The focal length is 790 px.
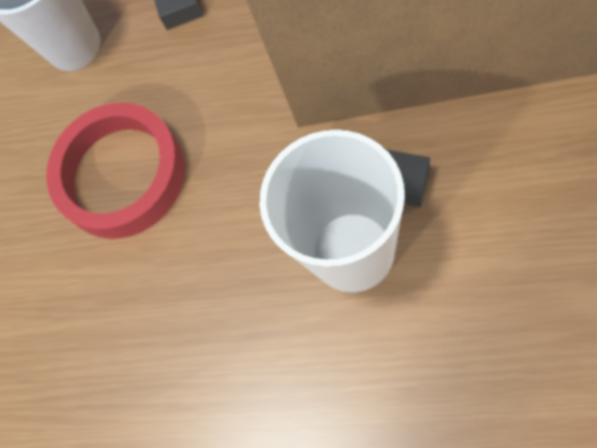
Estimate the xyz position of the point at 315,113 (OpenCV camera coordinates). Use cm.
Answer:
(1.2, -7.7, 55.4)

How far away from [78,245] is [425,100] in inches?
10.60

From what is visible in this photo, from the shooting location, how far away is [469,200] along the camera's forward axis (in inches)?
20.95

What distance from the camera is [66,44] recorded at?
23.12 inches

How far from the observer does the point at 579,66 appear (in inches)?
21.00

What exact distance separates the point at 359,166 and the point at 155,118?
0.174 meters

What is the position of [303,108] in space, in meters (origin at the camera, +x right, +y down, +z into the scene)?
(0.004, -0.080, 0.545)

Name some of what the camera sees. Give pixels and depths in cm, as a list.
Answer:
- cup [335,207]: 52.6 cm

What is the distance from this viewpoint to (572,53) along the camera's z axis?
0.516 meters

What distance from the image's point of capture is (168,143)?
559 millimetres

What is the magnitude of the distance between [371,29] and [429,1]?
0.038 m

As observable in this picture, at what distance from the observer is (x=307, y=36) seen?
46.2cm

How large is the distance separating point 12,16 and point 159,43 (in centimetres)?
12.1

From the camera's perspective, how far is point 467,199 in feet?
1.747

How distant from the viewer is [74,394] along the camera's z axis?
53.7 cm
